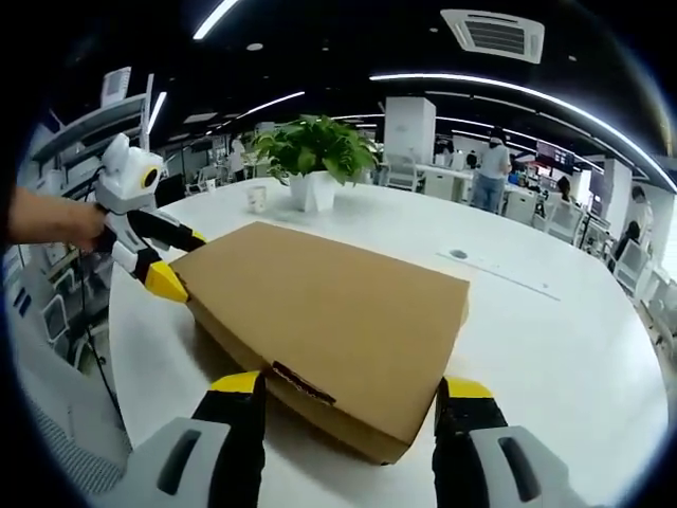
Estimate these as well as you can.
Given the point at (439,116) and the point at (324,310), return the one closer to the camera.
Answer:
point at (324,310)
In this picture, how far from the camera is the point at (212,109), in m? Roughly is fine. Leave out the unit.
Answer:
3.7
Kindly provide the distance between the point at (499,228) and the point at (471,203). Measure in m. Roughly is fine. Leave out the unit.
Answer:
2.3
Quick check: how far is the point at (324,310) from the point at (212,109), in m? Roughly is fine. Leave out the unit.
Answer:
6.5
Please compare the point at (471,203) and the point at (499,228) and say which is nearer to the camera.
Answer:
point at (499,228)
What depth would a depth sensor at the camera report for the point at (221,132), in m? Roughly is fine. Leave out the unit.
Answer:
4.9
0.4 metres — is the point at (281,206) closer than that to the camera?
Answer:
No
